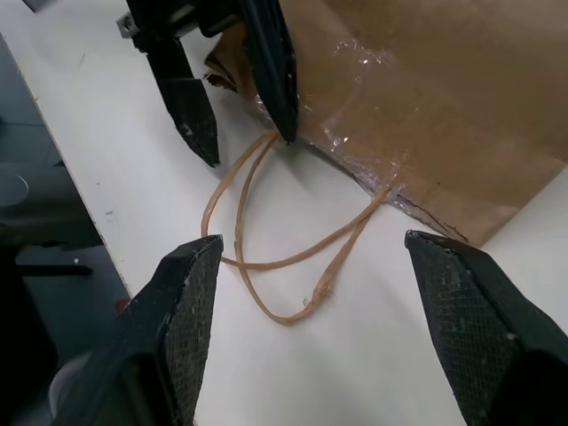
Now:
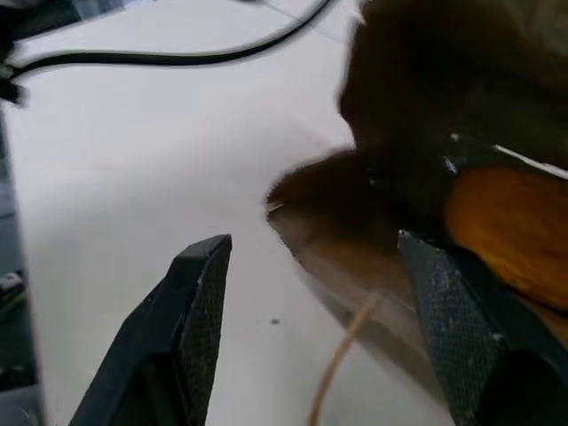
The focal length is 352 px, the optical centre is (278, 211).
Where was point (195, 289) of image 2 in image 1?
on the gripper
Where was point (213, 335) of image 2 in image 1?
on the gripper
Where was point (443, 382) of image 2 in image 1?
on the gripper
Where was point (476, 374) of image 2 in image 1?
on the gripper
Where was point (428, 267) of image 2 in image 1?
on the gripper
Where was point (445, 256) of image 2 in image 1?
on the gripper
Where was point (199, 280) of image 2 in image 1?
on the gripper
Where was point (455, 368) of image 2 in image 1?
on the gripper
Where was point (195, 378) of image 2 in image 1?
on the gripper
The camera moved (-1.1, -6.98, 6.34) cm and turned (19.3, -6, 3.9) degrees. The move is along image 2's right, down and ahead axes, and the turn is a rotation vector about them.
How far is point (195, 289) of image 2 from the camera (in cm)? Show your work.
Match in image 1: it moves with the camera, so can't triangulate
Estimated depth ~ 6.8 cm
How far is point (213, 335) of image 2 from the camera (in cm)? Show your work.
Match in image 1: it moves with the camera, so can't triangulate
Estimated depth ~ 7.8 cm
